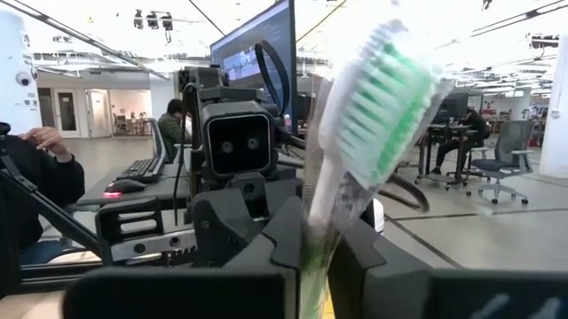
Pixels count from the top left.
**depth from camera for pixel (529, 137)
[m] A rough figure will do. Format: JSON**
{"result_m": 3.69}

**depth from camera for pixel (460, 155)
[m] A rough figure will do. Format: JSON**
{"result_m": 4.44}

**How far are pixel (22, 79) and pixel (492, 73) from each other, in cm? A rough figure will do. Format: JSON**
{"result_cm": 684}

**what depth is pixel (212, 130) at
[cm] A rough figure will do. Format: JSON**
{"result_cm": 20}

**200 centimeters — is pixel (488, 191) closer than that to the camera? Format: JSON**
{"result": false}

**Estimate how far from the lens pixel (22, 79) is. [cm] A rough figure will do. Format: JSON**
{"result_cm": 324}

